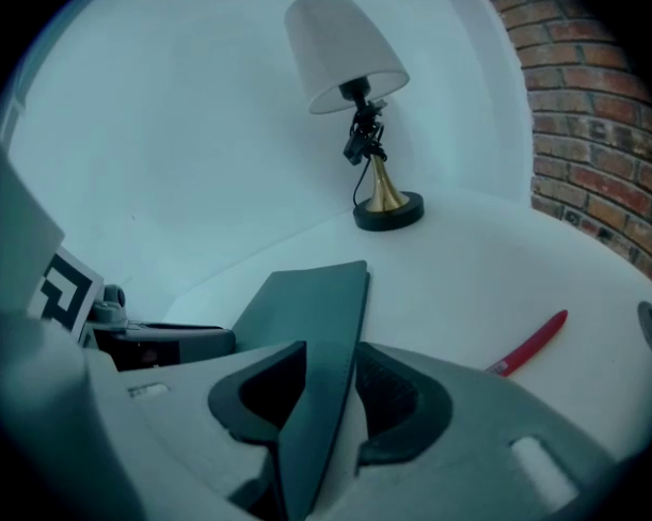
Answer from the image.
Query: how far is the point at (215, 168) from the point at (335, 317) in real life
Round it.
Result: A string stretched from the point at (335, 317) to the point at (215, 168) would measure 15 inches.
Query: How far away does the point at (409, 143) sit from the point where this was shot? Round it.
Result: From the look of it, the point at (409, 143) is 13 inches from the camera.
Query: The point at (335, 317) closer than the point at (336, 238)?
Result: yes
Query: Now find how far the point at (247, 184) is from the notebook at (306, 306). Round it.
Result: The distance from the notebook at (306, 306) to the point at (247, 184) is 12 inches.
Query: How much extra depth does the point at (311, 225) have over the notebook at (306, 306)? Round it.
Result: The depth of the point at (311, 225) exceeds that of the notebook at (306, 306) by 9 inches.
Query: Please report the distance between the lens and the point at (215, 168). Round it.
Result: From the viewpoint of this photo, the point at (215, 168) is 11 inches away.
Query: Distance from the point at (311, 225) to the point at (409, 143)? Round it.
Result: The vector from the point at (409, 143) to the point at (311, 225) has a length of 13 inches.
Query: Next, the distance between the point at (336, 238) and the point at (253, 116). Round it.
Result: The distance separating the point at (336, 238) and the point at (253, 116) is roughly 12 inches.
